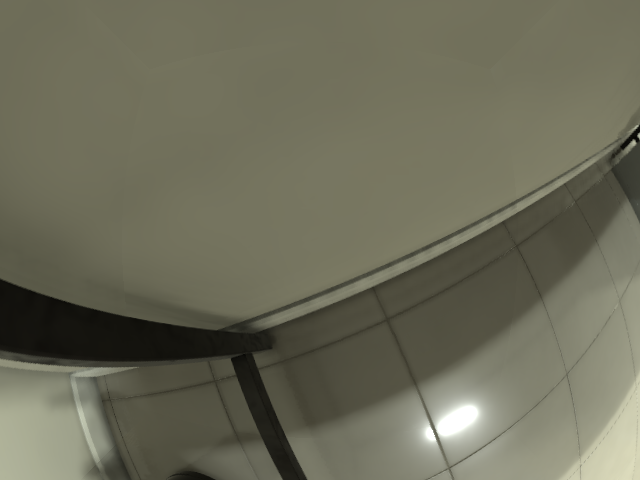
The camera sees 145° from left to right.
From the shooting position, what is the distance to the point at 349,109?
0.102 m

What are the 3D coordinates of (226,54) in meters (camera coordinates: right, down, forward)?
(-0.029, -0.058, 0.060)

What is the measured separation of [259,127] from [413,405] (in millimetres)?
551

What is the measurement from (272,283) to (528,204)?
0.700m

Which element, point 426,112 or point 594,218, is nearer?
point 426,112

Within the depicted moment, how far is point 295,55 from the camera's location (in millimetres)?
70

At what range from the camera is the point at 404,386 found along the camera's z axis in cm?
43.7

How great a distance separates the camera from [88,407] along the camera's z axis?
37.7cm

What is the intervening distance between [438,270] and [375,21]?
53.9cm

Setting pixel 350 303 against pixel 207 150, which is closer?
pixel 207 150

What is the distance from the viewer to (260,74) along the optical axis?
0.237ft

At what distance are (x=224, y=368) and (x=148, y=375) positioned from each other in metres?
0.236

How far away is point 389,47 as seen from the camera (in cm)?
7.6

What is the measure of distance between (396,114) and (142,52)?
0.114 metres

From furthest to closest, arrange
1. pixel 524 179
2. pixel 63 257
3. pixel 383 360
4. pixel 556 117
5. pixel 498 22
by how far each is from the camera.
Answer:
pixel 383 360 > pixel 524 179 > pixel 556 117 > pixel 63 257 > pixel 498 22

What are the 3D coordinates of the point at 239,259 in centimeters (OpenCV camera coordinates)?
(-6.5, 1.6, 19.5)

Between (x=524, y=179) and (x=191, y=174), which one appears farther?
(x=524, y=179)

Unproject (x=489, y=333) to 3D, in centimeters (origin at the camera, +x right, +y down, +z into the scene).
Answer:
(38.3, 21.1, 45.3)

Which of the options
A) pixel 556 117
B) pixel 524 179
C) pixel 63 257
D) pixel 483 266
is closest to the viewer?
pixel 63 257

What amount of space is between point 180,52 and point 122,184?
6.3 cm

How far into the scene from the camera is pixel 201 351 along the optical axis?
0.227 metres

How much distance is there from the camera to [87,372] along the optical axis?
388 mm

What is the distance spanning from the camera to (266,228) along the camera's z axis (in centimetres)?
16.9
